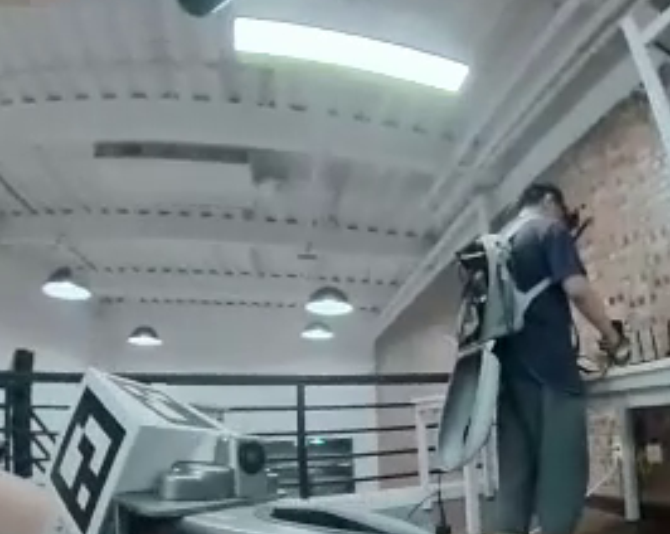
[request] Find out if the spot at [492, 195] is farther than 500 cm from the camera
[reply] no
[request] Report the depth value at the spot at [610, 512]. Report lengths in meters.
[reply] 1.255 m
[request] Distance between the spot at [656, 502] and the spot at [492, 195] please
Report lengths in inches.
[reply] 102.1 in
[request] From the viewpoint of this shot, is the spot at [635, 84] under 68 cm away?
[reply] no
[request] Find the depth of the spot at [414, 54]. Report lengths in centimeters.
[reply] 175.9 cm
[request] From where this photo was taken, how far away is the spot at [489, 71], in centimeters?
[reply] 233.7 cm
